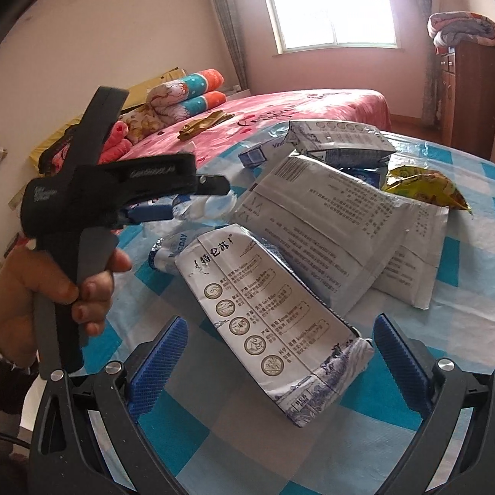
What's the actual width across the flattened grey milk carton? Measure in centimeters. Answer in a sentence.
It's about 5.2 cm across.
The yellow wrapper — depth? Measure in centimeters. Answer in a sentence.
Its depth is about 17.3 cm.
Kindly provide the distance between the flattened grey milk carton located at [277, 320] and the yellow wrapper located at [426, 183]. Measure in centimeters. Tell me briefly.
Best guess: 17.1 cm.
